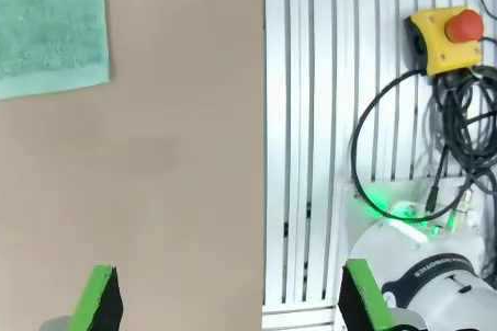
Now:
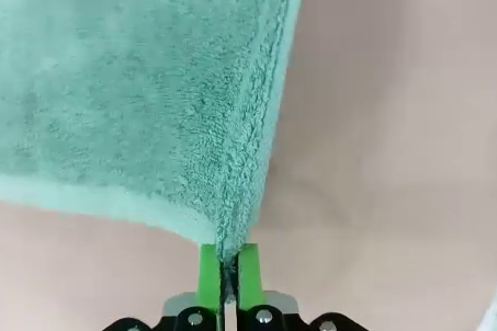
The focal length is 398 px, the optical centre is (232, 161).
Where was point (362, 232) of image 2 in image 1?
[138, 66]
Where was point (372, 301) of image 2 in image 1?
[161, 121]
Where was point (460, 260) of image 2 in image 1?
[220, 79]
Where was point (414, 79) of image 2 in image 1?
out of view
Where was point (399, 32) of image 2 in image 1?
out of view
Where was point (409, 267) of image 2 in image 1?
[180, 88]
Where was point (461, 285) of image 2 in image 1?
[230, 100]
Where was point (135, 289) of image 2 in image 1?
[4, 143]
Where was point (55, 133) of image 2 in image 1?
out of view
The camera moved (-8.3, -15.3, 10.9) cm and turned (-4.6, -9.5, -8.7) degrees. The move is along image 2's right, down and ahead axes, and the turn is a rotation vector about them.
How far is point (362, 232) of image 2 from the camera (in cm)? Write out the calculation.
Same point in image 1: (138, 66)
Lens distortion: too large to triangulate
Depth ≈ 21.2 cm
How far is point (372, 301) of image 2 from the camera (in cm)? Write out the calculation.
Same point in image 1: (161, 121)
Lens distortion: too large to triangulate
Depth ≈ 22.6 cm
